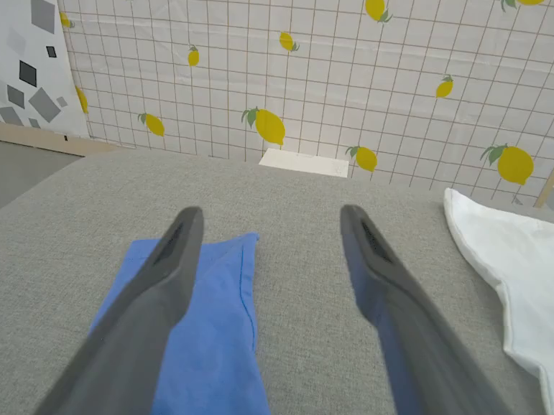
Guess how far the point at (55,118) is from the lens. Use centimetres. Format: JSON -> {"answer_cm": 106.3}
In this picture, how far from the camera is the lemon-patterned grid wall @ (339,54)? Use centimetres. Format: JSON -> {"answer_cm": 78.7}
